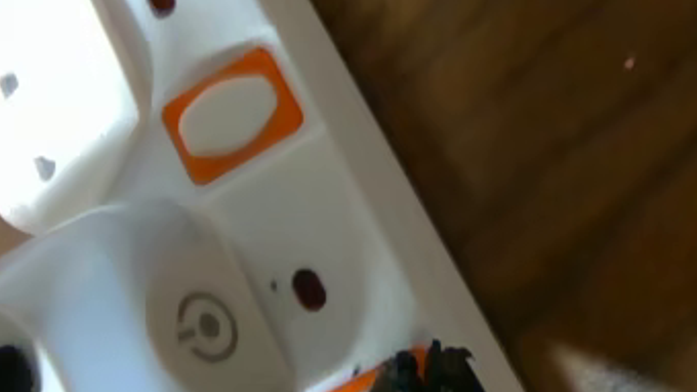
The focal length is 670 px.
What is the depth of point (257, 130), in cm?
10.8
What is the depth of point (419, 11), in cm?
11.5
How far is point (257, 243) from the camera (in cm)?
10.6
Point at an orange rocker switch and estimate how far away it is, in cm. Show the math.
Pixel: (236, 111)
Edge pixels: (176, 151), (286, 82)
Size in pixels = sqrt((286 - 176)**2 + (151 - 82)**2) = 130 px
Actual size ~ 2.2 cm
Depth = focal length * actual size / size in pixels = 670 * 2.2 / 130 = 11.3 cm
